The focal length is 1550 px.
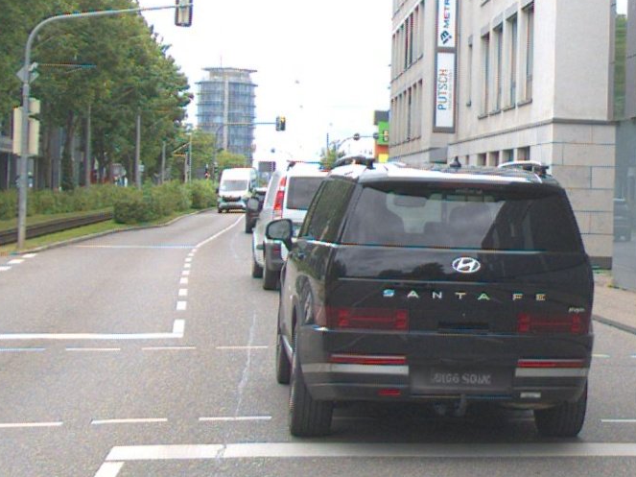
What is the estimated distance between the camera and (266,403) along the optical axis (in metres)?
11.7

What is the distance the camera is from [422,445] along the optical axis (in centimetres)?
936

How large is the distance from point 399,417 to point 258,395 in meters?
2.87

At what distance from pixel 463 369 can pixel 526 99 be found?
3273 centimetres

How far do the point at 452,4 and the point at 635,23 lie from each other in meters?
27.2

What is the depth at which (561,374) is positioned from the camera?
8.81 metres

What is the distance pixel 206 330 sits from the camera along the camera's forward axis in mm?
18186

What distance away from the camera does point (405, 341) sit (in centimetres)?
876

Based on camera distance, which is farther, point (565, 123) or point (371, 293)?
point (565, 123)

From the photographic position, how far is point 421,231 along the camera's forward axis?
8862 mm

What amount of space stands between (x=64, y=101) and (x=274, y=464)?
73994 mm

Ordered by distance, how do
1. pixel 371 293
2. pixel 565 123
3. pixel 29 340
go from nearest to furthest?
pixel 371 293 < pixel 29 340 < pixel 565 123

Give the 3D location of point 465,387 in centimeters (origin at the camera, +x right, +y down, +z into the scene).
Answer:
(81, 79, 859)

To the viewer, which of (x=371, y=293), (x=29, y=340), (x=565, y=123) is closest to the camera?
(x=371, y=293)

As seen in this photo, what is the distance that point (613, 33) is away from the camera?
2919cm

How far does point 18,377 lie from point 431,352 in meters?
6.10

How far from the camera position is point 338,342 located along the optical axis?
341 inches

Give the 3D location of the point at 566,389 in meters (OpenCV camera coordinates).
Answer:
(1.42, 0.83, 8.83)

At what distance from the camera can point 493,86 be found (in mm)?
46290

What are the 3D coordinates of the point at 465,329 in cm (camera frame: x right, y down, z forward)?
(83, 49, 878)

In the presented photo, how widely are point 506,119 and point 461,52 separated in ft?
39.5
